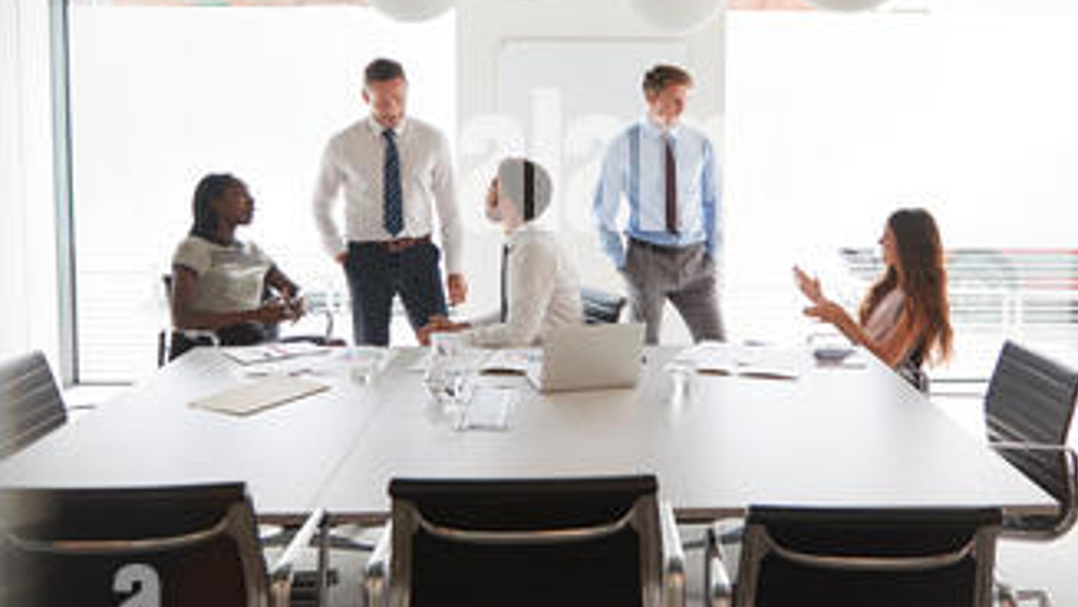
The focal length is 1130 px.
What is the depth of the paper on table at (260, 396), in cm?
266.3
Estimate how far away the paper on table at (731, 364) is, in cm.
309.4
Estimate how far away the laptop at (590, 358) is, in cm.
271.7
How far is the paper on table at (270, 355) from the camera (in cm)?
317.4
